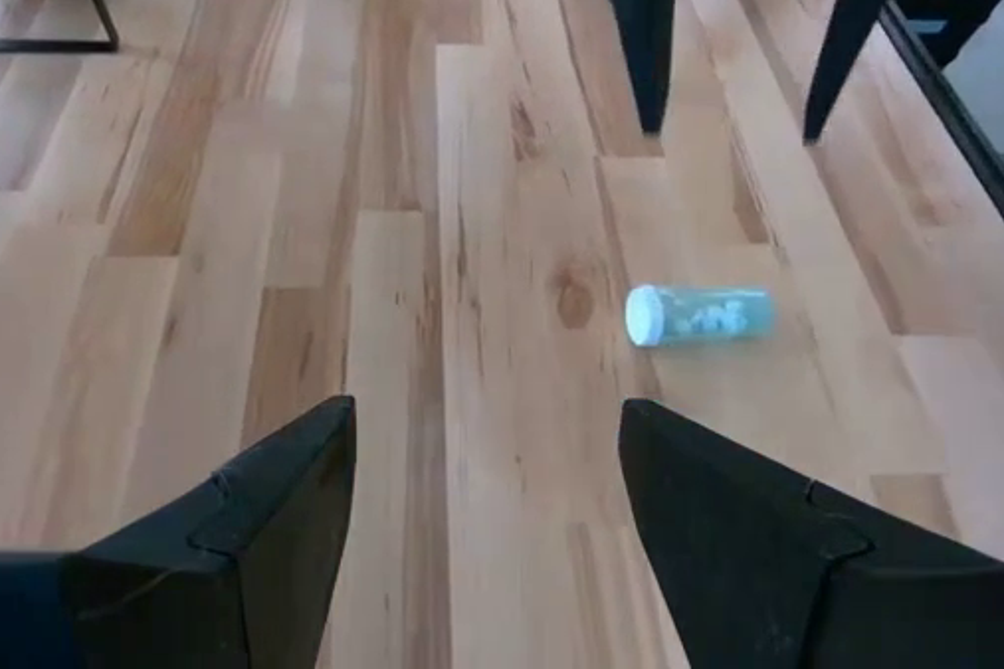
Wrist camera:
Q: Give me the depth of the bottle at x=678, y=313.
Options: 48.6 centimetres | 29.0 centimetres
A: 29.0 centimetres
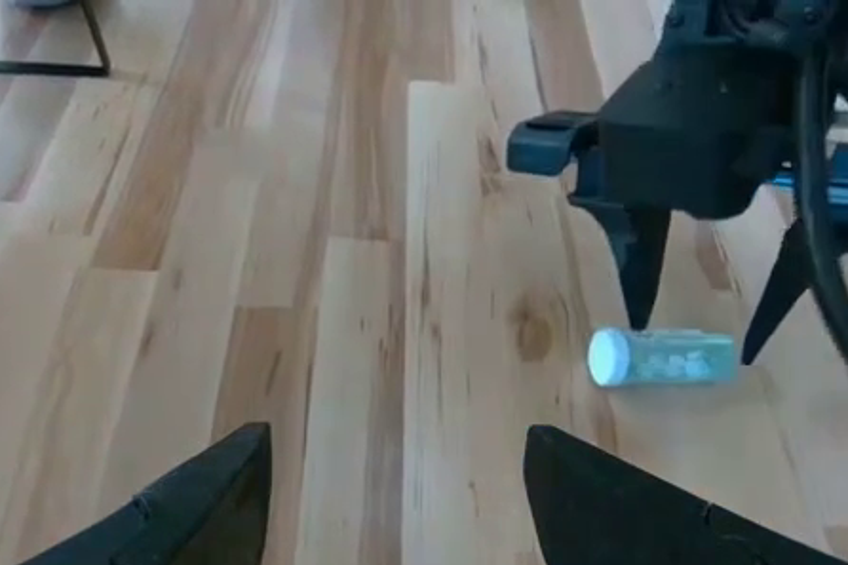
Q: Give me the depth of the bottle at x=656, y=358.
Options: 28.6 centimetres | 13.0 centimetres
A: 28.6 centimetres
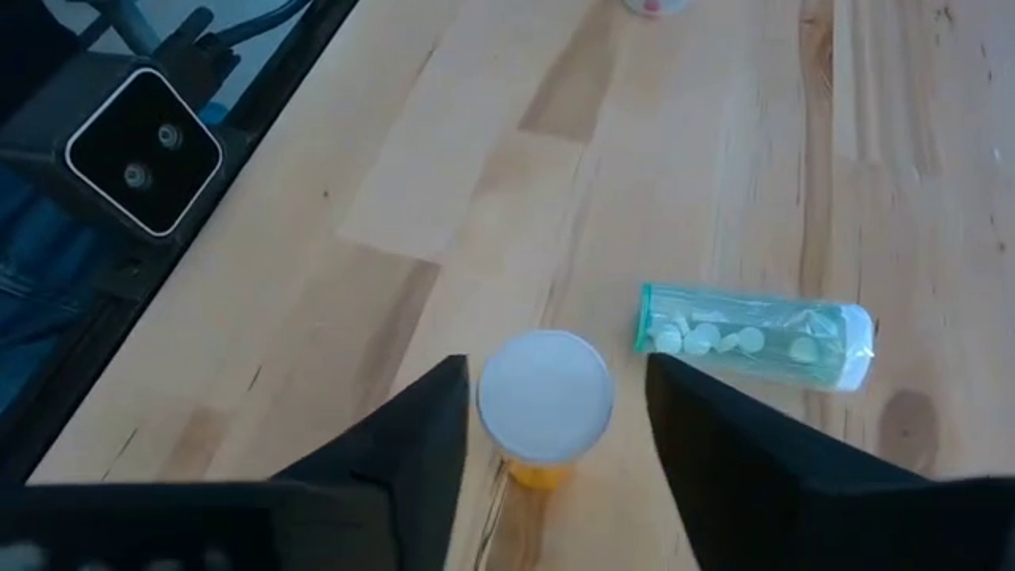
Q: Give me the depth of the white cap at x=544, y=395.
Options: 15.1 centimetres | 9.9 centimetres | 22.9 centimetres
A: 9.9 centimetres
